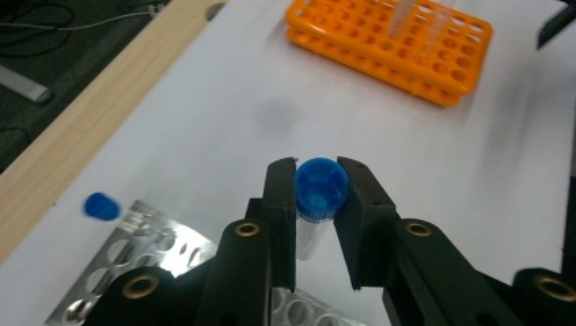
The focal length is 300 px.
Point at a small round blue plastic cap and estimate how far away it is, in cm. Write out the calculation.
Location: (321, 178)
Edge pixels: (321, 158), (321, 219)
Span in the image = 219 - 158 = 61 px
Actual span ~ 1.9 cm
Distance = focal length * actual span / span in the image = 300 * 1.9 / 61 = 9.3 cm
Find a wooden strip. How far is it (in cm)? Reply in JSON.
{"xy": [38, 175], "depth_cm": 34.6}
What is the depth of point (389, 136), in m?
0.36
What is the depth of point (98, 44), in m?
1.25
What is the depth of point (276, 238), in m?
0.08
